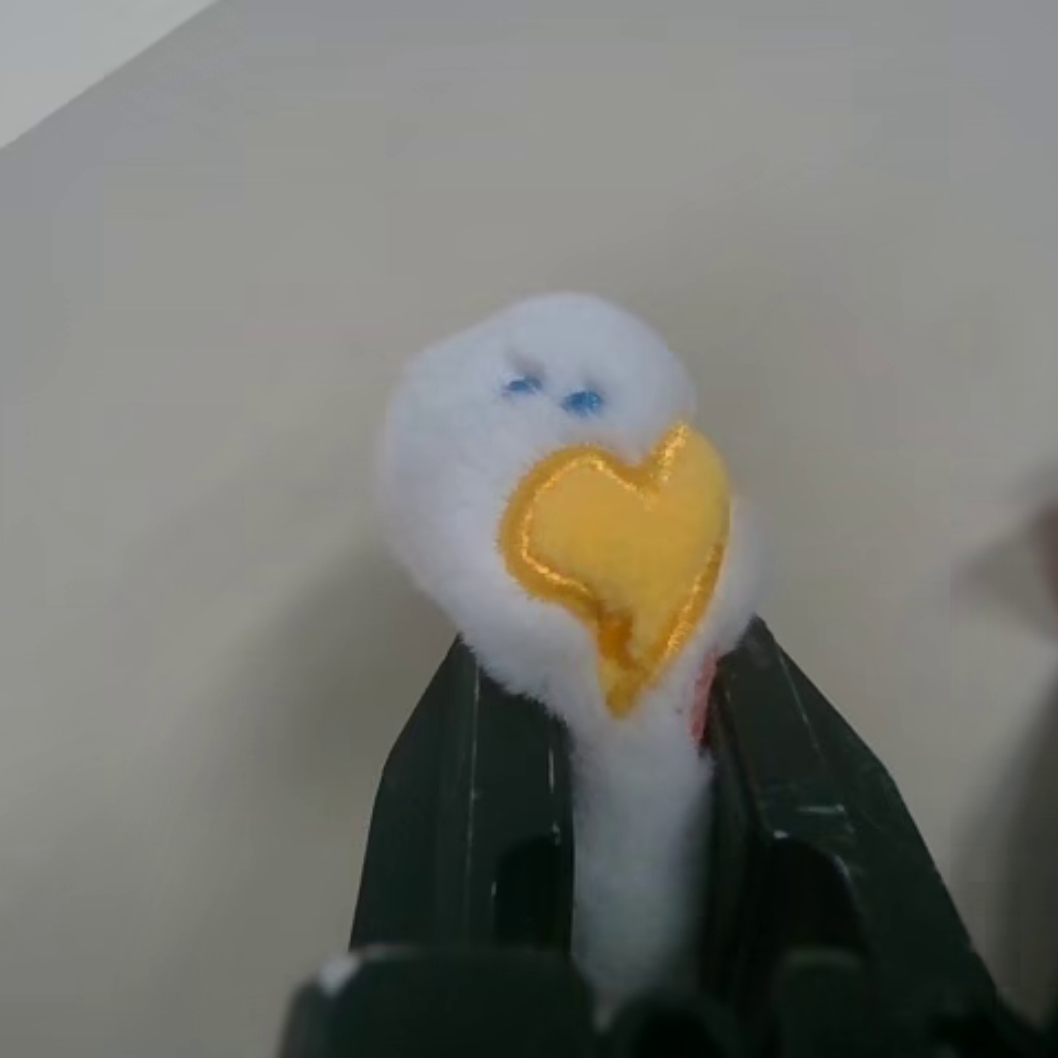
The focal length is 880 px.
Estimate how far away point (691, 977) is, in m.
0.072
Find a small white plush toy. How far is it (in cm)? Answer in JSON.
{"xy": [571, 483], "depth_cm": 7.6}
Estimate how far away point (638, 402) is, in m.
0.082
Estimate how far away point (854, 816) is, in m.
0.064
